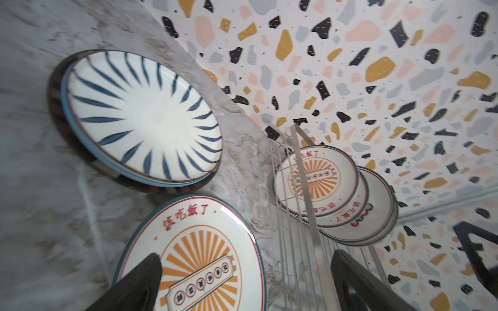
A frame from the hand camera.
- Is the gripper to the right or left of the plate @ 199,235 in the image?
- right
- Suppose the gripper slides to the right. Is it moving away from the orange sunburst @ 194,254? Yes or no?
- yes
